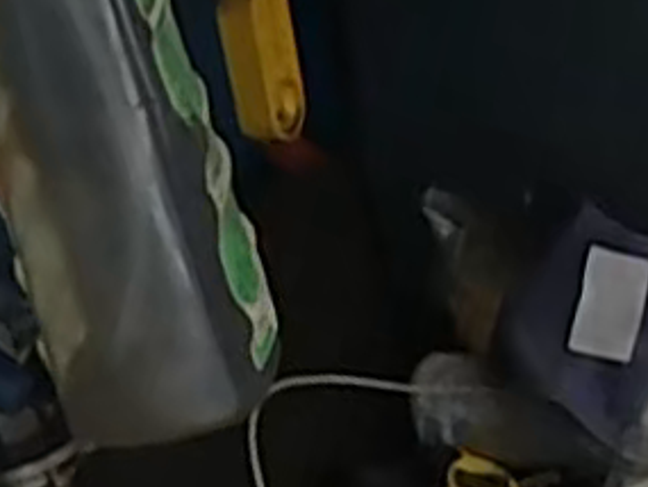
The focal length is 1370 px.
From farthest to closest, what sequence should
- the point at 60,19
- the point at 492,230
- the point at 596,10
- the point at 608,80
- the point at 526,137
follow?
the point at 492,230 > the point at 526,137 > the point at 608,80 > the point at 596,10 > the point at 60,19

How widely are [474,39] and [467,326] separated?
1.062ft

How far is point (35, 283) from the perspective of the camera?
0.354m

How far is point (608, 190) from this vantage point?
88.7 centimetres

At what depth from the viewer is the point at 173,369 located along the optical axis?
0.363 m

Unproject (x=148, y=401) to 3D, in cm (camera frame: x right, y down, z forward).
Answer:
(-4.6, 4.2, 36.4)

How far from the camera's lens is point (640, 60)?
702mm

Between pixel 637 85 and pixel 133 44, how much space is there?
0.477 metres

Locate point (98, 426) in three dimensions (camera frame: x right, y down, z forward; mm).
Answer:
(-59, 48, 363)

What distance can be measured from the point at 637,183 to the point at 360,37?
0.206m

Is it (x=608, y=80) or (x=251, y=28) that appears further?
(x=251, y=28)

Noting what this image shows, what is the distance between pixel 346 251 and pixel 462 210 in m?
0.102

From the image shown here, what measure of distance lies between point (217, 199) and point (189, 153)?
0.046 ft

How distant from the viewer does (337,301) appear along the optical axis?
1039mm

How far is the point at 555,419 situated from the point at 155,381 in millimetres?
546

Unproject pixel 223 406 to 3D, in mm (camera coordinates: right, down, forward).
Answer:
(-26, 42, 357)

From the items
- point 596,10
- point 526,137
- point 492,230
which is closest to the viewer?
point 596,10

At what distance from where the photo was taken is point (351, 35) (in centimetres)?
82.7

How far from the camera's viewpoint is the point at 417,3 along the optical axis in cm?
73.8

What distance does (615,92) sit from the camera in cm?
75.2

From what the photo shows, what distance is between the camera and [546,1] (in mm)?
647

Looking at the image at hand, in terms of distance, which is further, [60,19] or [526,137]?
[526,137]

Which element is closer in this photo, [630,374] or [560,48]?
[560,48]
